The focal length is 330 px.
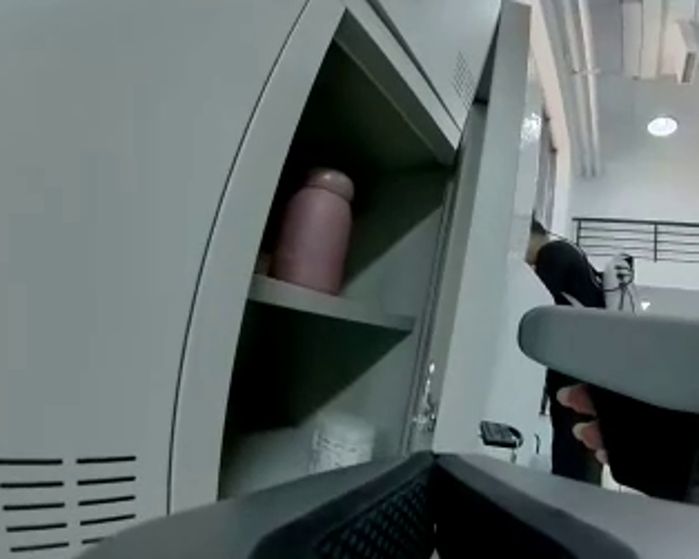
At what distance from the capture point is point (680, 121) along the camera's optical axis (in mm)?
3592

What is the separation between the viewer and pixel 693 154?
3709 mm

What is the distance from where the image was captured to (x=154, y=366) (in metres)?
0.165

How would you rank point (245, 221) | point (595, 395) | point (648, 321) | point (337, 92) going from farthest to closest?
point (337, 92) → point (245, 221) → point (595, 395) → point (648, 321)

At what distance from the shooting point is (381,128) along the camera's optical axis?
0.369 m

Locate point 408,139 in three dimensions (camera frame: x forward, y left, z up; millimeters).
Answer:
(383, -65, 169)

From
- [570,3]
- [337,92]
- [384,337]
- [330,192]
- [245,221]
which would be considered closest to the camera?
[245,221]

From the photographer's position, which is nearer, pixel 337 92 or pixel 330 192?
pixel 337 92

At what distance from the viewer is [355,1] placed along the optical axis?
238 mm

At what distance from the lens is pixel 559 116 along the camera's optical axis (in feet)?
13.483

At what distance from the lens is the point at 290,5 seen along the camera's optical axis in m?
0.197

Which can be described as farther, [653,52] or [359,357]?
[653,52]

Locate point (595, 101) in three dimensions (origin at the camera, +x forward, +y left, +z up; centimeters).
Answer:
(389.0, -356.7, 283.0)

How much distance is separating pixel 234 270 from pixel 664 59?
228.62 inches

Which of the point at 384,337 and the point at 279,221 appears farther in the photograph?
the point at 384,337

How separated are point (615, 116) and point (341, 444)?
6269mm

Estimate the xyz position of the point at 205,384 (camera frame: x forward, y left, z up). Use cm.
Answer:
(18.6, 8.2, -5.7)

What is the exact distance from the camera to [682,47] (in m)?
2.387

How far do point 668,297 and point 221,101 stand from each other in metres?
6.573

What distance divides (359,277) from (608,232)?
6166mm

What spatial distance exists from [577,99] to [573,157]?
1271 mm

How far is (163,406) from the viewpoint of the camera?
0.552 ft

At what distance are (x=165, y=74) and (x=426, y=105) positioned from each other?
260mm
